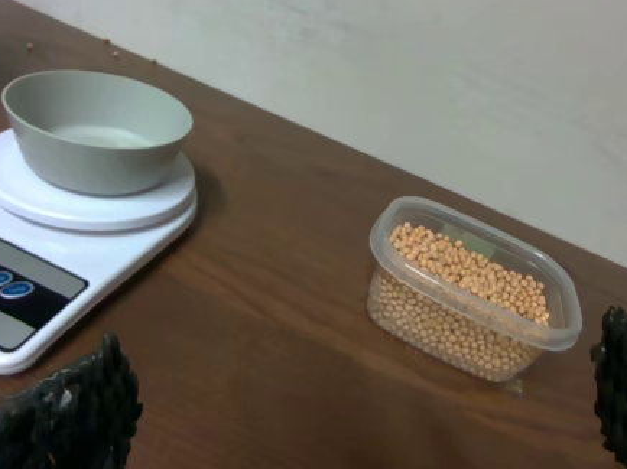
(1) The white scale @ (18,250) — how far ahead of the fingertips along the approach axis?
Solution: 16.8 centimeters
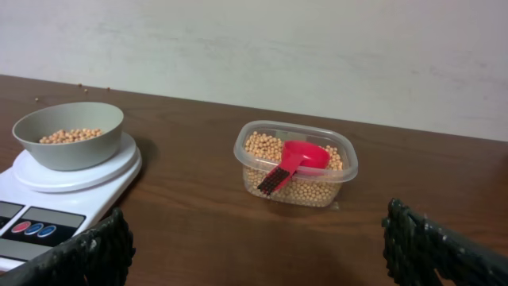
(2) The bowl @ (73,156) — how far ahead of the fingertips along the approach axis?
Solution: 18.7 centimeters
